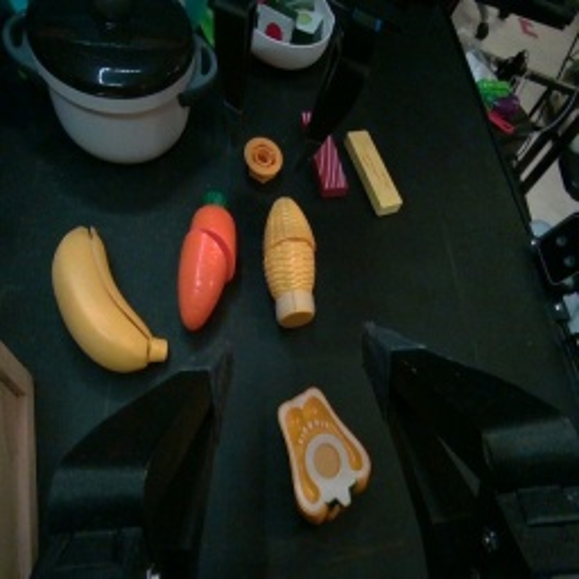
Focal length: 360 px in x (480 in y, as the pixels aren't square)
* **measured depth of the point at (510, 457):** 7 centimetres
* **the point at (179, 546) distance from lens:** 10 centimetres
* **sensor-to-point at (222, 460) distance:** 21 centimetres
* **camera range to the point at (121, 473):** 7 centimetres
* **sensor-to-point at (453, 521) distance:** 10 centimetres
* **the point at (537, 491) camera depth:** 7 centimetres
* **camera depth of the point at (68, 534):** 7 centimetres
